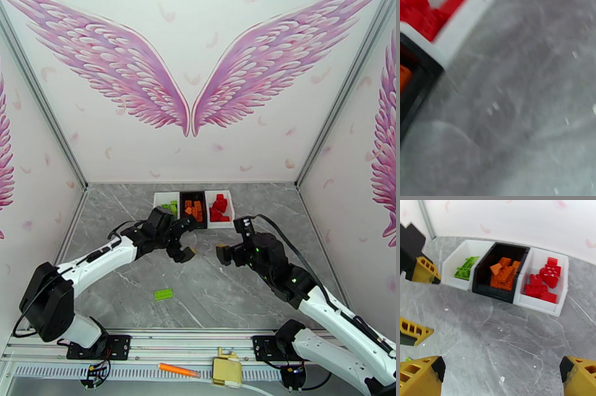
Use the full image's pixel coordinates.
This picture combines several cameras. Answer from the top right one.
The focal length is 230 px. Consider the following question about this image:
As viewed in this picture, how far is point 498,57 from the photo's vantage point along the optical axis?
11.08 inches

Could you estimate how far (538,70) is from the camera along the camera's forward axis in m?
0.271

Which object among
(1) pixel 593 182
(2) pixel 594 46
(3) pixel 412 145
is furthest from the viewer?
(2) pixel 594 46

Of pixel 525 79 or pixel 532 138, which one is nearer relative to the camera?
pixel 532 138

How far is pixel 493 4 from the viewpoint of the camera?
1.039 feet

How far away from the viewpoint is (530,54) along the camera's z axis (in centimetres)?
28.0

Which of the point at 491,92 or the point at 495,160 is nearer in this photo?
the point at 495,160

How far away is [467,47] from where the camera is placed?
291mm

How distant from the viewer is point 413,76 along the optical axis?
0.753 ft

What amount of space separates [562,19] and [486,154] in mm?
210

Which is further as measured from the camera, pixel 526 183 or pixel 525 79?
pixel 525 79

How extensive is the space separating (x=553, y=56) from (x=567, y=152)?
0.120 meters

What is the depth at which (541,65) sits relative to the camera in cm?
27.3

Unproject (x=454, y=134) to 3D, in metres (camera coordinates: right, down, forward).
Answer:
(-0.049, 0.041, 0.250)

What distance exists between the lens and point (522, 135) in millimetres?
244

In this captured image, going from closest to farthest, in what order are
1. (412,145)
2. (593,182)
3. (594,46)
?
(593,182) → (412,145) → (594,46)

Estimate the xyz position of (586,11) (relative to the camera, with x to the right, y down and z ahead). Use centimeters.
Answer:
(13.0, -13.1, 30.1)

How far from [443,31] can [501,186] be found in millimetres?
184

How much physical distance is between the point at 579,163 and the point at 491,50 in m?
0.174

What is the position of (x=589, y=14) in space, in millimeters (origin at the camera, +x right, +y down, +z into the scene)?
(135, -126, 299)

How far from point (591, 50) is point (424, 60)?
209mm

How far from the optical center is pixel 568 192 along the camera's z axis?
0.712 ft

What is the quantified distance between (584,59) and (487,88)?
129mm
